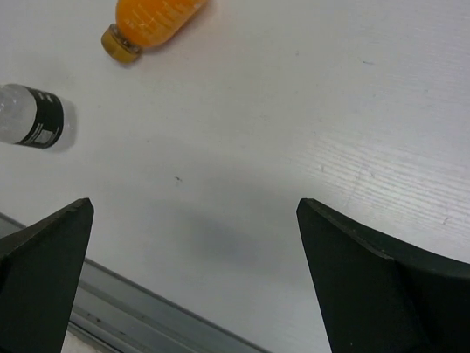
(1) In which direction, left or right, would the orange bottle at (155, 4) travel across the frame if it were brought toward the middle?
Solution: right
(2) Viewed upside down, would the orange bottle at (155, 4) look lower in the photo than the metal rail at (132, 324)?
Solution: yes
(3) If the items were listed from top to bottom as they appear in the image, would the orange bottle at (155, 4) come after the metal rail at (132, 324)?
Solution: no
